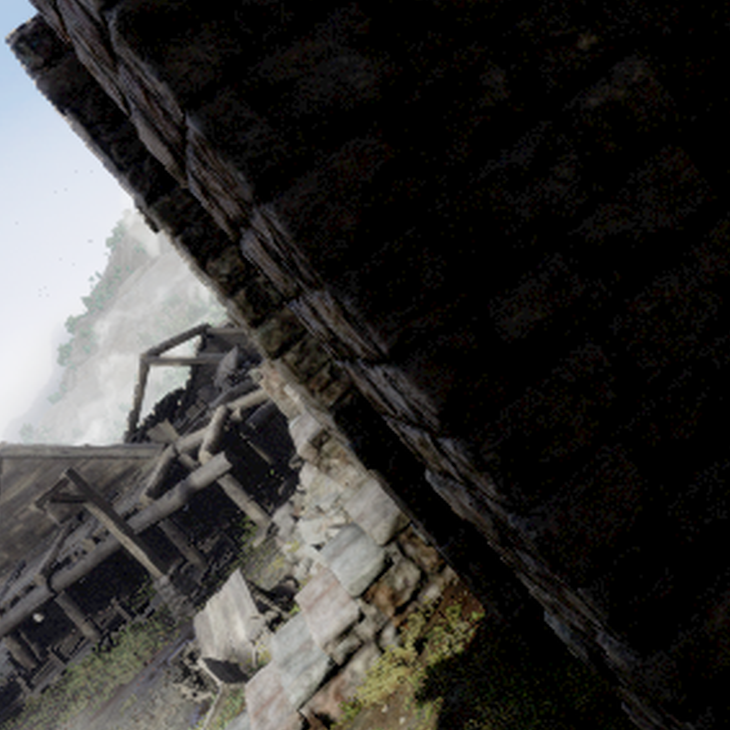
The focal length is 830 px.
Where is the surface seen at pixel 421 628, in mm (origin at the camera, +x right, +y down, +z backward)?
(862, 3633, -11418)

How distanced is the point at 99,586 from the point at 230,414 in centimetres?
744

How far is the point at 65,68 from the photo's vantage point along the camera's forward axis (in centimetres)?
724

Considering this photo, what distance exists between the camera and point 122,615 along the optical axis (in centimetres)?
2581

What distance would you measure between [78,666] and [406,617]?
15.9 meters

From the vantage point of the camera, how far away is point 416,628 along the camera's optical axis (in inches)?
452

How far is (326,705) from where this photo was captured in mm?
11397

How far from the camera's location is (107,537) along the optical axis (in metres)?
25.4

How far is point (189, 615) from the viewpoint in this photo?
2227cm

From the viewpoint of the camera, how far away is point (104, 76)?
135 inches

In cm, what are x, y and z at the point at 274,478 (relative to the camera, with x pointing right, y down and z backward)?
(-257, 357, -2663)

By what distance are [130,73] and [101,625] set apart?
27859mm

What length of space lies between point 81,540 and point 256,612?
456 inches

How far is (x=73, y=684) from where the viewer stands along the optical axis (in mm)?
24529

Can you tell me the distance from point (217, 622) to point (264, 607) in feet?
3.04

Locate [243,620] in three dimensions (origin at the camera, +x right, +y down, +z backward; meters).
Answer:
(-2.18, 4.95, -16.64)

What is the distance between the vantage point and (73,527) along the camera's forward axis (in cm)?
2782
